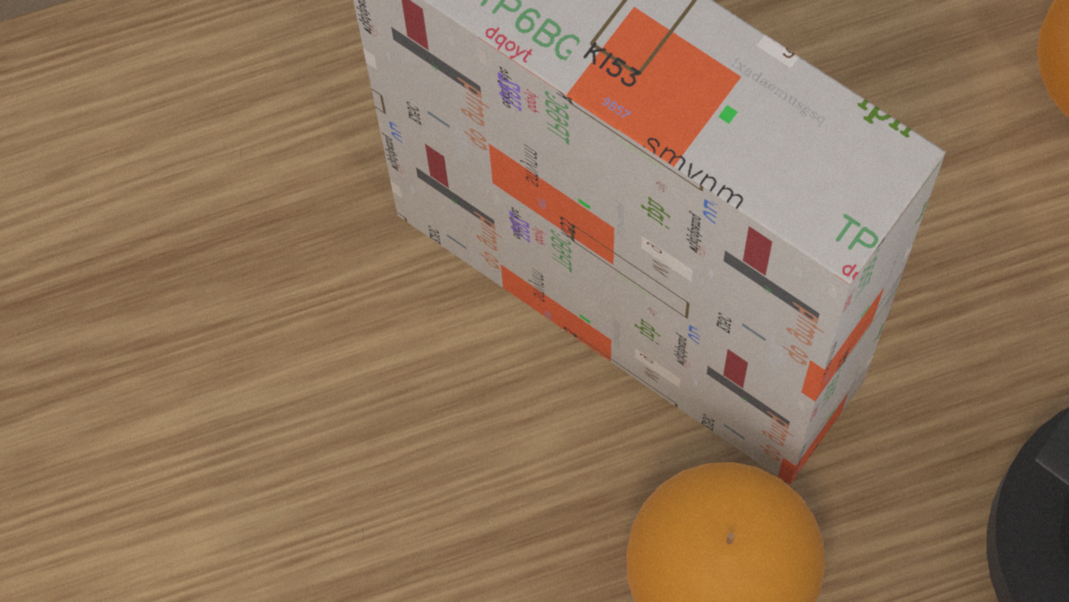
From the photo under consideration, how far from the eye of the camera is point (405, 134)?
1067mm

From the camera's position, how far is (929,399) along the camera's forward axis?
115.6 cm

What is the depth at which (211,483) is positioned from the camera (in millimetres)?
1151

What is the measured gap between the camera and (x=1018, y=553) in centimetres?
110.0

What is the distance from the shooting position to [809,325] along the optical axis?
945 millimetres

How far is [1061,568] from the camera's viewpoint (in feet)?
3.601

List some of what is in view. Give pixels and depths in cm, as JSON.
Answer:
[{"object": "box", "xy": [659, 195], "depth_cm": 92.9}]

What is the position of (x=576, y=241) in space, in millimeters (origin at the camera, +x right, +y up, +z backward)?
(16, 23, -1041)

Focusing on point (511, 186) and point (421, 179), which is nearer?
point (511, 186)

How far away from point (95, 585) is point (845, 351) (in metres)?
0.343

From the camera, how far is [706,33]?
2.977 feet

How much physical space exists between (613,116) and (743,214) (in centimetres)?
5.4

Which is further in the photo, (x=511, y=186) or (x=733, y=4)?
(x=733, y=4)

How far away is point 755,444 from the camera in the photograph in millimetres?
1125

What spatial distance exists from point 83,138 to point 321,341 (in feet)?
0.468

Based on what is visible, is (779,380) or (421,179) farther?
(421,179)

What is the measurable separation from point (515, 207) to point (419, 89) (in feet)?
0.248

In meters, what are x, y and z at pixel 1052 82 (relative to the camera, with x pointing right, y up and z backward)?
(0.220, 0.093, -1.156)
